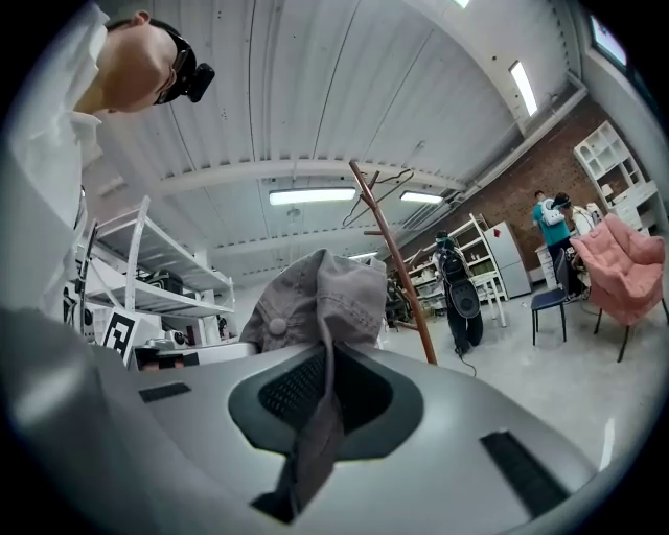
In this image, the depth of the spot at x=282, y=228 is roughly 3.18 metres.
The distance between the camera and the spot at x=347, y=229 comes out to 4.06 metres.
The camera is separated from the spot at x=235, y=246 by 3.16 metres.
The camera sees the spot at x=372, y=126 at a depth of 1.54 metres.
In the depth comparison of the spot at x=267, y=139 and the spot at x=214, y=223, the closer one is the spot at x=267, y=139.
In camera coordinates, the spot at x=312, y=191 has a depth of 1.91 metres.
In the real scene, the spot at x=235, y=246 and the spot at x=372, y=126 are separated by 3.36 metres, point to point.
